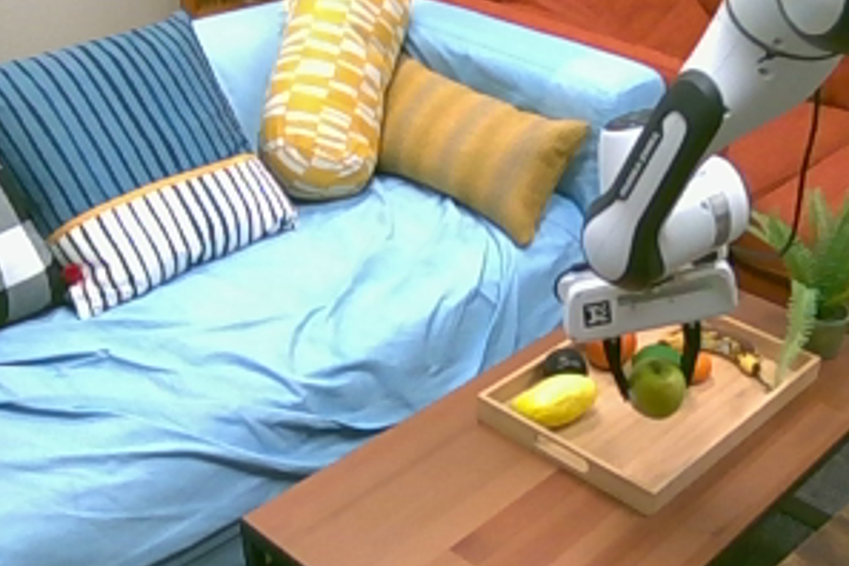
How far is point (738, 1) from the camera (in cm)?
92.3
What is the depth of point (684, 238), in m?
1.096
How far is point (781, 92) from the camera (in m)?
0.941
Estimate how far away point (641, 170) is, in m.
1.031
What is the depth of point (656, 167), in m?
1.017
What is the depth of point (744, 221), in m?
1.136
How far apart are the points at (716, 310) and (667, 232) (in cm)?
25.3
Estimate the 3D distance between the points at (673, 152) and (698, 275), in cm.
28.5
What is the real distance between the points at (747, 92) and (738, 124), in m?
0.029
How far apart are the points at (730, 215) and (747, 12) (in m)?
0.247
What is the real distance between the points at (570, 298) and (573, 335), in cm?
4.8
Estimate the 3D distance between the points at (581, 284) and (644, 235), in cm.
21.3
